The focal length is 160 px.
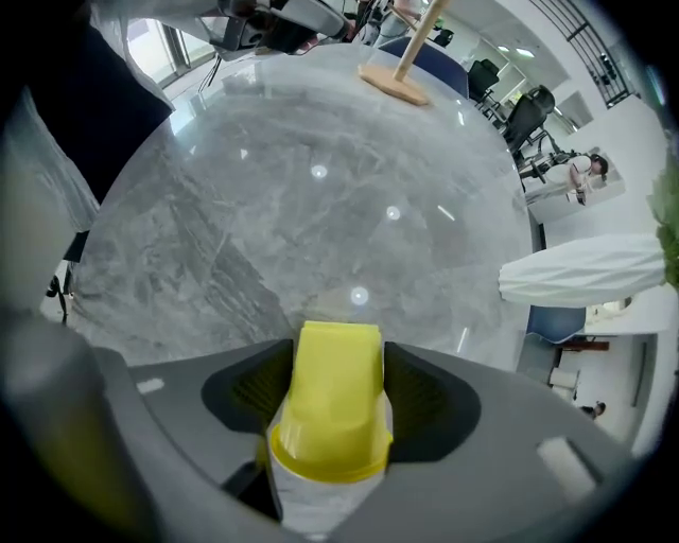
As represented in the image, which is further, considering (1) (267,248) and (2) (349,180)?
(2) (349,180)

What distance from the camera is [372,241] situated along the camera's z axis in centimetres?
13.7

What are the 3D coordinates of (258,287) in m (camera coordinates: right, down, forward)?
(-0.061, 0.017, 0.112)

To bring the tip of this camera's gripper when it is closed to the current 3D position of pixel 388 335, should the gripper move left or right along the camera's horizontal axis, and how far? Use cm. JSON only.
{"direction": "right", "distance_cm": 4.9}

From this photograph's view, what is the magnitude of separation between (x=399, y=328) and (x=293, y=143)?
205 mm

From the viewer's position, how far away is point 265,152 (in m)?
0.130

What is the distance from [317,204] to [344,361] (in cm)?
11.8

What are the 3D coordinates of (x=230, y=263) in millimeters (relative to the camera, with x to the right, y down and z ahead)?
(-85, -1, 110)

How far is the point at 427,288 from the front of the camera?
0.465ft

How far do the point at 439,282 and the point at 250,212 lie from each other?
0.186m

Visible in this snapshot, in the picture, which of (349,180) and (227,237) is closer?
(227,237)

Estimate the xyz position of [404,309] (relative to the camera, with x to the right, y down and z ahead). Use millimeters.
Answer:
(57, 39, 134)

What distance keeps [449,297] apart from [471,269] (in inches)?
2.08

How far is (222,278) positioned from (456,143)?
386 millimetres

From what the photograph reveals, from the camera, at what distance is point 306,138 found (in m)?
0.142

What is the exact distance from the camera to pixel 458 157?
197mm

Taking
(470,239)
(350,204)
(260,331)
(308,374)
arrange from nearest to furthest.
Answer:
(308,374), (260,331), (350,204), (470,239)

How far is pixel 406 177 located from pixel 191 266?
0.226 m

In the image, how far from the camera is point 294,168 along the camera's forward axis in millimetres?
134

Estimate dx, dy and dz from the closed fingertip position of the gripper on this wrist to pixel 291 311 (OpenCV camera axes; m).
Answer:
(-0.030, -0.018, 0.009)

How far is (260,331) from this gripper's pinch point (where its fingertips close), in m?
0.053

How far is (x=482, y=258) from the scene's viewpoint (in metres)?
0.168

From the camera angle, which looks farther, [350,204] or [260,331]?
[350,204]

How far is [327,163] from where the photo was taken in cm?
14.1

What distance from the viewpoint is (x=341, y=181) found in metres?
0.141

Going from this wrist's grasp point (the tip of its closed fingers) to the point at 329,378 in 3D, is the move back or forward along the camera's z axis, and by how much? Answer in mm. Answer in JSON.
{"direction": "back", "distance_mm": 40}

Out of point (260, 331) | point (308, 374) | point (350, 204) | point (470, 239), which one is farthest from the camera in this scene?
point (470, 239)
